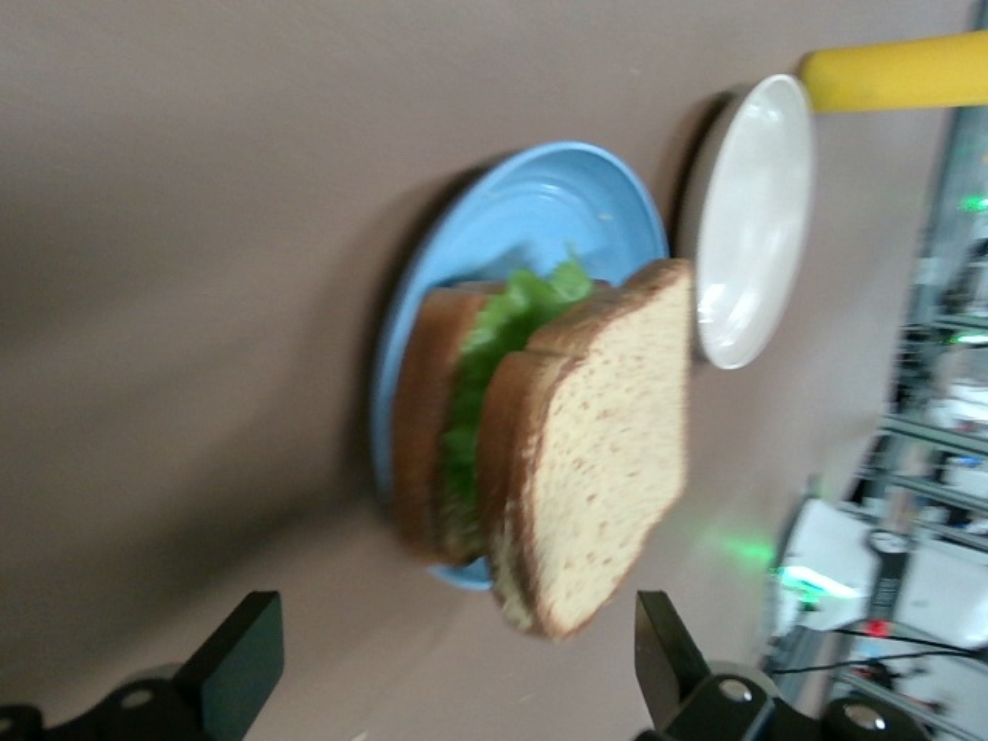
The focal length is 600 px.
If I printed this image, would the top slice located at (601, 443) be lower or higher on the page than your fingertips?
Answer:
Higher
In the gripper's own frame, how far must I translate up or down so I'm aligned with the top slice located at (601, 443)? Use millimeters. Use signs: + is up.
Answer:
35
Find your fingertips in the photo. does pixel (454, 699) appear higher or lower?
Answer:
Lower
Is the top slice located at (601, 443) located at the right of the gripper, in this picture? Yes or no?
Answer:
Yes
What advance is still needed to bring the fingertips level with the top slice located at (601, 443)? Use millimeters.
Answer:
48
